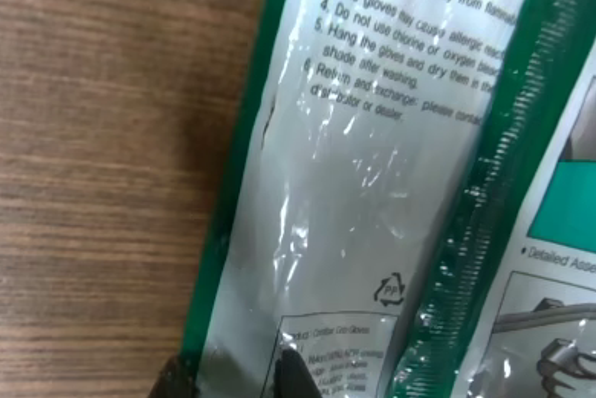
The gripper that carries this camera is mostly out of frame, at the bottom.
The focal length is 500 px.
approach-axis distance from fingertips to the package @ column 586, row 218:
3.1cm
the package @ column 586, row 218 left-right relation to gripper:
right
